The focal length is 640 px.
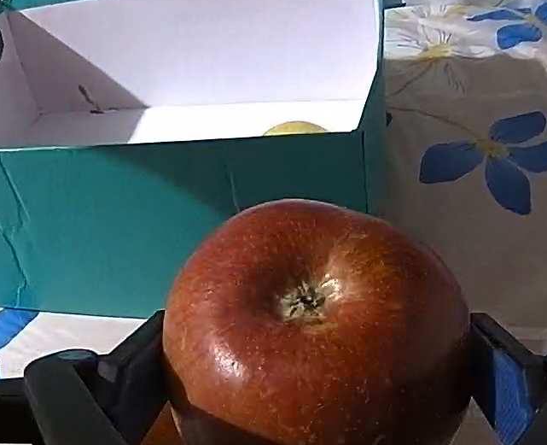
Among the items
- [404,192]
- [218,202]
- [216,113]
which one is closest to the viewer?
[218,202]

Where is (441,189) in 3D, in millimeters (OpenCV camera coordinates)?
(98, -19, 365)

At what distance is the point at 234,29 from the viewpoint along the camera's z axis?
42.5 cm

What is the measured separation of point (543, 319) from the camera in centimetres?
28.3

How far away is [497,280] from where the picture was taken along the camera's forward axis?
0.306 metres

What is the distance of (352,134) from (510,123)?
220 millimetres

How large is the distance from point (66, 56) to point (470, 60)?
1.033 feet

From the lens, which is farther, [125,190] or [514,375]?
[125,190]

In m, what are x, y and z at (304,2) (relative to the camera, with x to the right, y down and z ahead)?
(0.019, -0.144, 0.403)

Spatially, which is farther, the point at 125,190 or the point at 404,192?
the point at 404,192

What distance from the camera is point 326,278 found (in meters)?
0.112

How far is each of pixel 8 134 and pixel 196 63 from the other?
15.8cm

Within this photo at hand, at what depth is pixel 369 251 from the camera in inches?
4.50

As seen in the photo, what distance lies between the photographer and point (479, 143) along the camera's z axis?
1.291 ft

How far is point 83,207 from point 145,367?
0.567 ft

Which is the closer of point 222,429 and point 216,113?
point 222,429

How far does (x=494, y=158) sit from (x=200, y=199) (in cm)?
20.8

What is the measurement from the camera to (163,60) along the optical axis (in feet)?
1.481

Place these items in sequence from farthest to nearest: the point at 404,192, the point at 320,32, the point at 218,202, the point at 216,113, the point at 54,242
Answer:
the point at 216,113, the point at 320,32, the point at 404,192, the point at 54,242, the point at 218,202

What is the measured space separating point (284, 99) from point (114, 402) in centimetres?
37.7

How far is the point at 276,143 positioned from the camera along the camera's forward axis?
235 mm

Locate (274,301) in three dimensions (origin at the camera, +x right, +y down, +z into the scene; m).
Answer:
(0.000, 0.014, 0.110)

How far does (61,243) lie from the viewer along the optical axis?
291 mm
